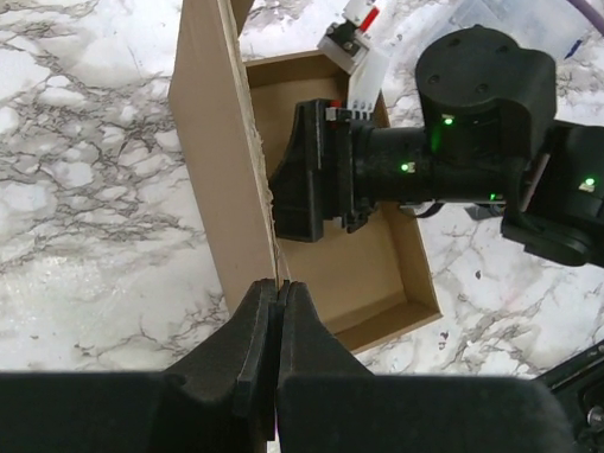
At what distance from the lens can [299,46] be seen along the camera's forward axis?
1.547 feet

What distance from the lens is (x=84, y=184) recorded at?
399 millimetres

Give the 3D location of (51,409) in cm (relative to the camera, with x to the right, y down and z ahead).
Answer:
(-1.7, 1.3, 3.2)

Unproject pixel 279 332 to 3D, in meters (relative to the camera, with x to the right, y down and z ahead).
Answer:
(-0.005, 0.024, 0.105)

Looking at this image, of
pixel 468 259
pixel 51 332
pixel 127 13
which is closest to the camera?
pixel 51 332

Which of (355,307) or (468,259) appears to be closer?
(355,307)

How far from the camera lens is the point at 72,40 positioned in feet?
1.328

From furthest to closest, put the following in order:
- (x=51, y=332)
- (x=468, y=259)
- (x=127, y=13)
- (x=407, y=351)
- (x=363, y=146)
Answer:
1. (x=468, y=259)
2. (x=407, y=351)
3. (x=127, y=13)
4. (x=51, y=332)
5. (x=363, y=146)

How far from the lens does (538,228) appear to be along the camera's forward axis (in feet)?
0.925

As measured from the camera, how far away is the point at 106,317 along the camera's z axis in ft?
1.303

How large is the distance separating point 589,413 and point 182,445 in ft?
2.141

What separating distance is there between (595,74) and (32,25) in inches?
25.36

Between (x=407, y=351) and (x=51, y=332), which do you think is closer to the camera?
(x=51, y=332)

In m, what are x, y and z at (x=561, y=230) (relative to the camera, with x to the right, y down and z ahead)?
(0.156, 0.003, 0.277)

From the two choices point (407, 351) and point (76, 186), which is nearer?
point (76, 186)

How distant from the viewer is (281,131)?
44.7cm

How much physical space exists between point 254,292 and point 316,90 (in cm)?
36.8

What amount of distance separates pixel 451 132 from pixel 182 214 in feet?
0.831

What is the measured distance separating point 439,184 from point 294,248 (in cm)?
17.0

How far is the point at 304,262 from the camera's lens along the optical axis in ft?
1.467

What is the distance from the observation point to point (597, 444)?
0.550 m

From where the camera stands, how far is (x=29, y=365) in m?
0.376

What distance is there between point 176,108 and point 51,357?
9.08 inches
